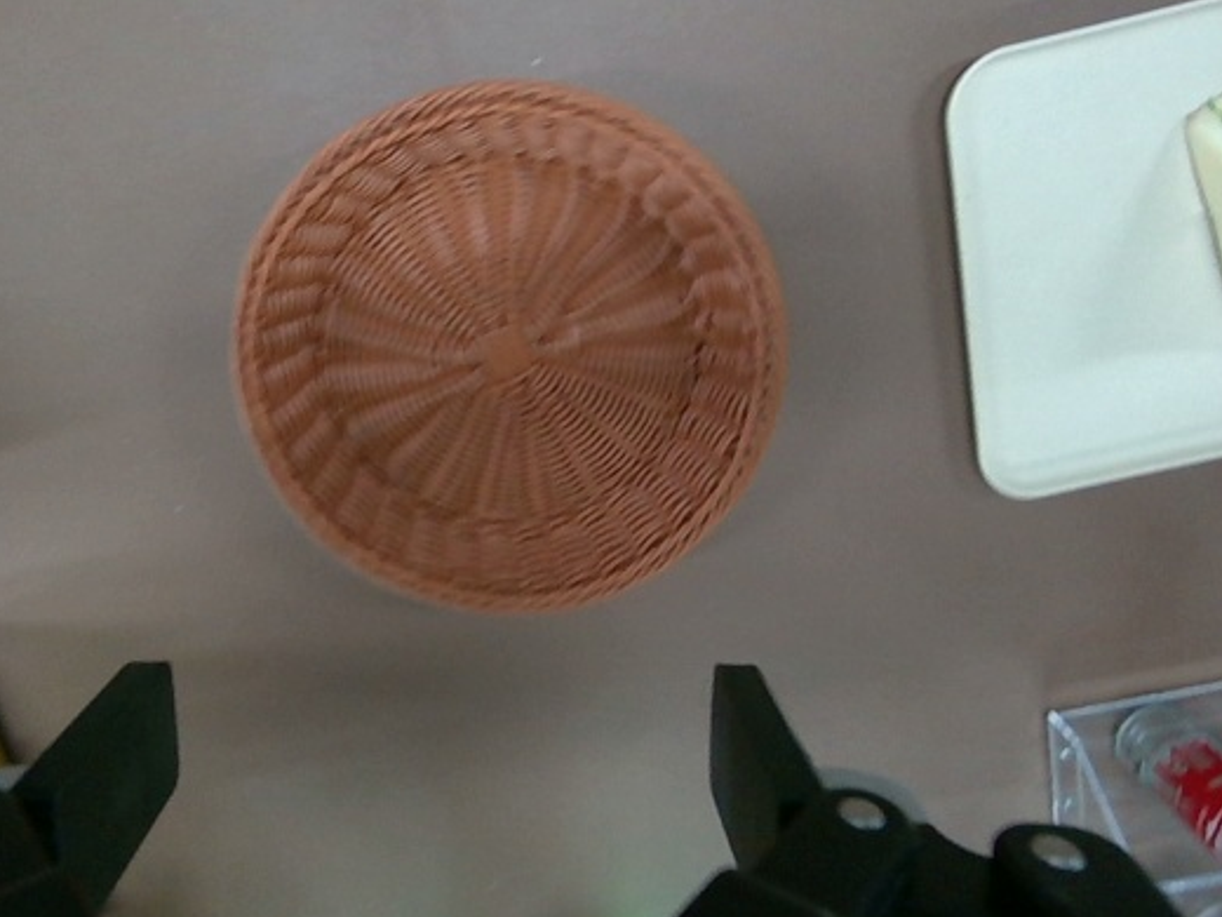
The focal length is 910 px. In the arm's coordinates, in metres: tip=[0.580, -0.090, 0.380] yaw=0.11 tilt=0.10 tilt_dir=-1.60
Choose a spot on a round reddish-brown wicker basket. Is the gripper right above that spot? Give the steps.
Round reddish-brown wicker basket: at (508, 320)
Spot straight below the gripper: (501, 308)
Gap right in the picture ≈ 0.003 m
Gap up in the picture ≈ -0.007 m
Picture right, in the arm's axes = (cos(yaw), sin(yaw)) = (cos(0.11), sin(0.11)) = (0.994, 0.110)
Picture up, in the arm's axes = (-sin(yaw), cos(yaw)) = (-0.110, 0.994)
Move = gap right × picture right + gap up × picture up = 0.003 × (0.994, 0.110) + (-0.007) × (-0.110, 0.994) = (0.004, -0.007) m
Goal = tip + move = (0.580, -0.090) + (0.004, -0.007) = (0.584, -0.097) m
Distance to move = √(0.004² + (-0.007)²) = 0.008 m
Lined up (within 0.02 m)? 0.008 < 0.02, so yes
